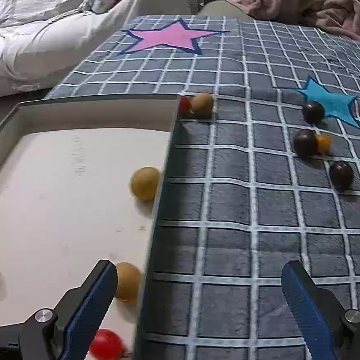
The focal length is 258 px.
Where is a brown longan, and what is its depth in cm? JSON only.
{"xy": [145, 183], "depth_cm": 19.2}
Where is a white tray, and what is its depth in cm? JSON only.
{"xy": [29, 118], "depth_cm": 25.9}
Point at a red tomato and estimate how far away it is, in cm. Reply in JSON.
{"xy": [106, 344], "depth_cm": 12.4}
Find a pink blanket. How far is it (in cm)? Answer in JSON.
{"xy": [314, 2], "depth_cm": 71.0}
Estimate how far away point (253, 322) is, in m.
0.151
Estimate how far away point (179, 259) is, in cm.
17.8
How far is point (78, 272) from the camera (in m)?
0.165
